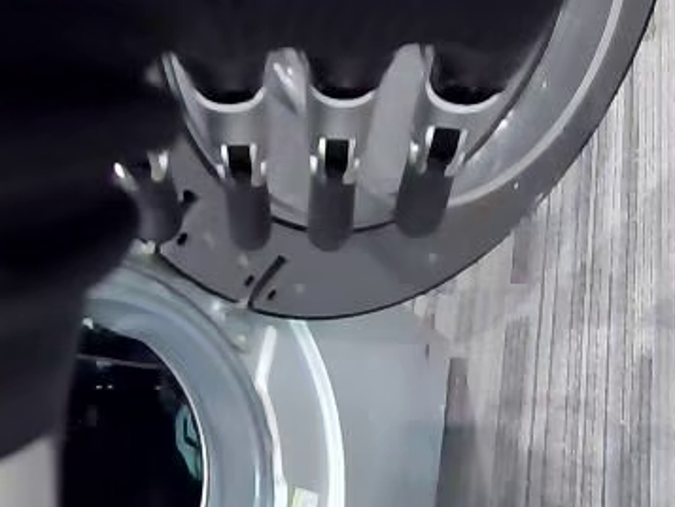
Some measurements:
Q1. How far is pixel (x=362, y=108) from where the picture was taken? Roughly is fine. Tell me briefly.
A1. 6 in from the camera.

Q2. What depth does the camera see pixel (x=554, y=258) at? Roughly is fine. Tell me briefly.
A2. 31 in.

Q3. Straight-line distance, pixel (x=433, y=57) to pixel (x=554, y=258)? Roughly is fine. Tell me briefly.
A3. Estimated: 28 in.

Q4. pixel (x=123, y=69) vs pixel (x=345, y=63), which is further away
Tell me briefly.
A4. Pixel (x=345, y=63) lies farther out.

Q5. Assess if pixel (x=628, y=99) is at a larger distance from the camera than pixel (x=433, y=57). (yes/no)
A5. yes

